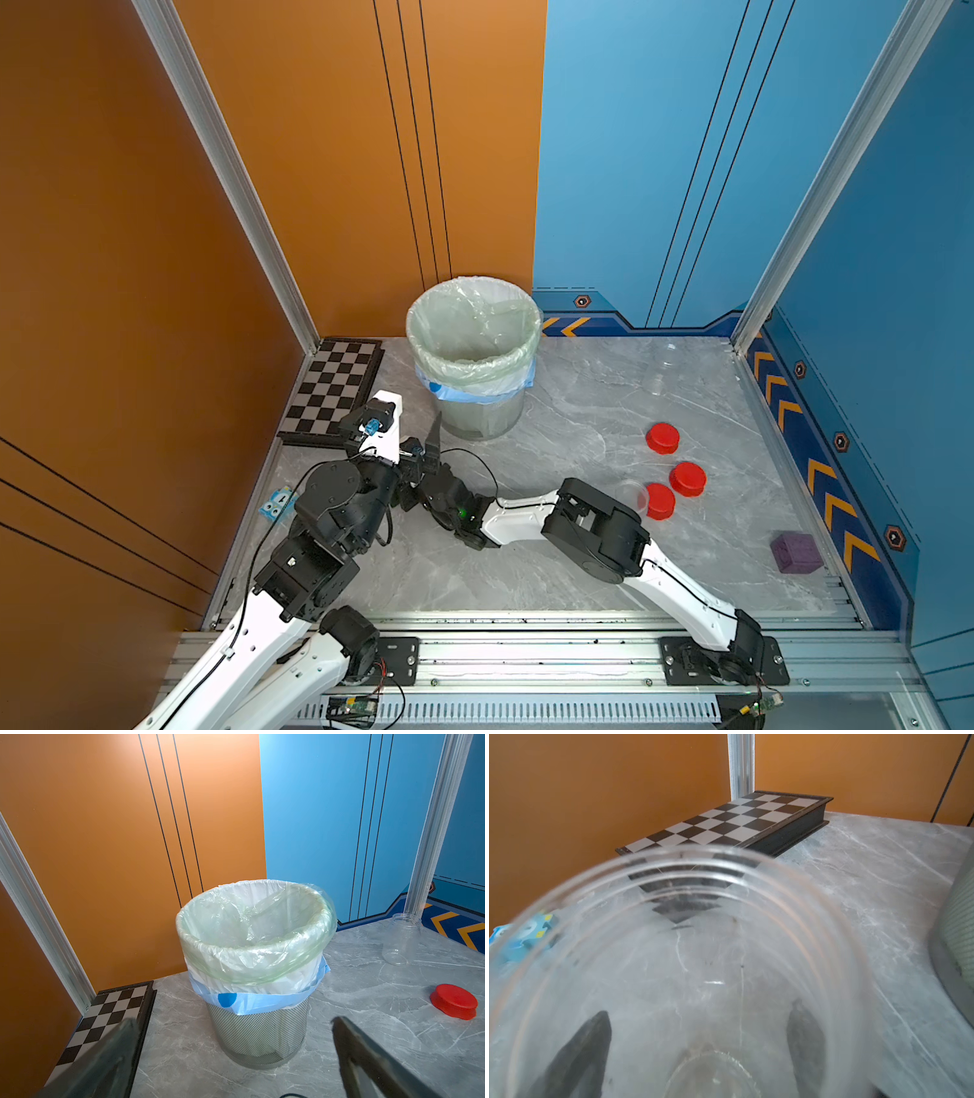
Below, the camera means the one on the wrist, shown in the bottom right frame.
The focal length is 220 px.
Operator: In the wrist view, how should the gripper be shifted to sit in line with the chessboard near (731,823)? Use mm. Reply in plain English.
Robot: 47 mm right and 35 mm up, then it's aligned.
Operator: How much more forward travel do the fingers need to be level with the chessboard near (731,823)? Use mm. Reply in plain English.
Robot: Something like 285 mm.
